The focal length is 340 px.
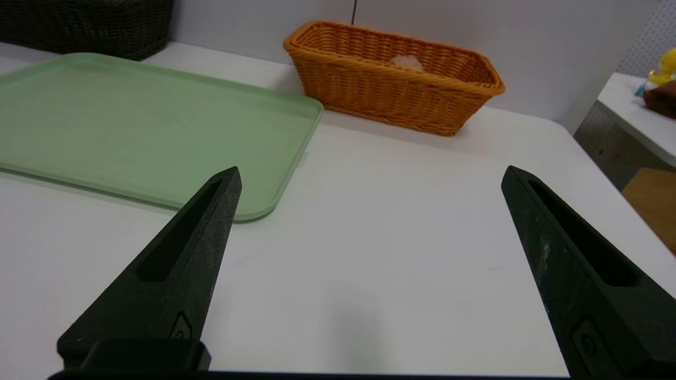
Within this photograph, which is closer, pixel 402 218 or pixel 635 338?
pixel 635 338

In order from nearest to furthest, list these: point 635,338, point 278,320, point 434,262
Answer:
point 635,338
point 278,320
point 434,262

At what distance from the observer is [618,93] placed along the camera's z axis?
0.828 metres

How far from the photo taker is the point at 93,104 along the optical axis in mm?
410

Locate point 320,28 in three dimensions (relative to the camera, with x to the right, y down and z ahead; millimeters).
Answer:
(-33, -273, 567)

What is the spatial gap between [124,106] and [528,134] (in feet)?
1.910

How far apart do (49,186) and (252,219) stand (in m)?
0.177

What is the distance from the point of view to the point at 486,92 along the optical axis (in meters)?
0.420

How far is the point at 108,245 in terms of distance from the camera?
25.6cm

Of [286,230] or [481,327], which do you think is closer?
[481,327]

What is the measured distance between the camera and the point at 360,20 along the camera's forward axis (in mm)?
576

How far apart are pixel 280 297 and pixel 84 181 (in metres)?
0.206

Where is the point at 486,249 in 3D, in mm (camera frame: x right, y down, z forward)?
(135, 53, 316)

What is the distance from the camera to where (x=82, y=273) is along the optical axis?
23.4cm

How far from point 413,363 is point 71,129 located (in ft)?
1.333

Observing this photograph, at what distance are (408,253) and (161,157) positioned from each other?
10.32 inches

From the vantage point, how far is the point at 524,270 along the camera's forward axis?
30.1 centimetres

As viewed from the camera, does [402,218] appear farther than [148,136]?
No

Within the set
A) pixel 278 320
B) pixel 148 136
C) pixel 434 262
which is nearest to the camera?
pixel 278 320

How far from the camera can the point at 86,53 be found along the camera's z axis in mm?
501

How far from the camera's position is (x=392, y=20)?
22.37 inches

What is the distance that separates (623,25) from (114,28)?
2.487 feet

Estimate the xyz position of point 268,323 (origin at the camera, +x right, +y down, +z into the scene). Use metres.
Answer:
(-0.048, 0.087, 0.226)
